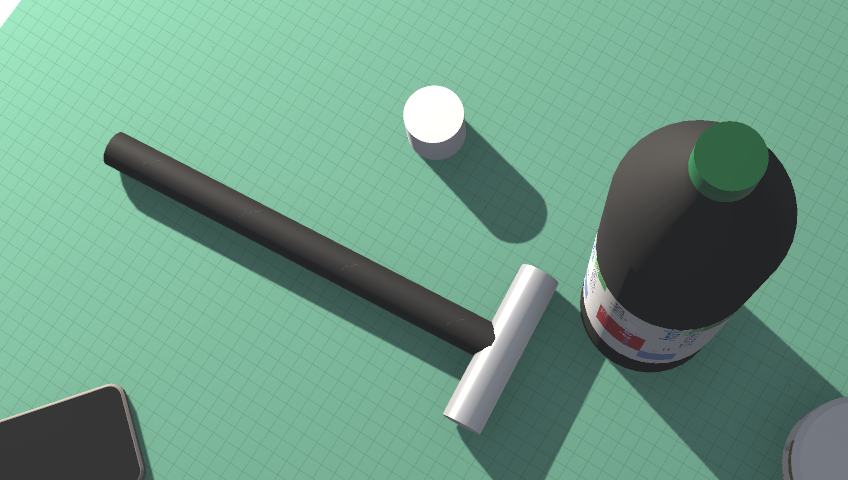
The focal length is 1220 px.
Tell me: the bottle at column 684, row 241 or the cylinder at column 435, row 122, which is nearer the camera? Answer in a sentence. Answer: Measured from the camera, the closer of the bottle at column 684, row 241 and the cylinder at column 435, row 122 is the bottle.
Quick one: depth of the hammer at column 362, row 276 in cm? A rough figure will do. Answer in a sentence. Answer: In camera coordinates, the hammer at column 362, row 276 has a depth of 79 cm.
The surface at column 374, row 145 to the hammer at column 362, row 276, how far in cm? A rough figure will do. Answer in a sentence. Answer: Taking depth into account, the surface at column 374, row 145 and the hammer at column 362, row 276 are 10 cm apart.
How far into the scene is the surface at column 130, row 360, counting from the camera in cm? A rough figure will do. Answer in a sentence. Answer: The estimated depth of the surface at column 130, row 360 from the camera is 81 cm.
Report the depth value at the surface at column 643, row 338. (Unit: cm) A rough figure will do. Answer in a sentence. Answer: Along the camera's viewing axis, the surface at column 643, row 338 is 68 cm out.
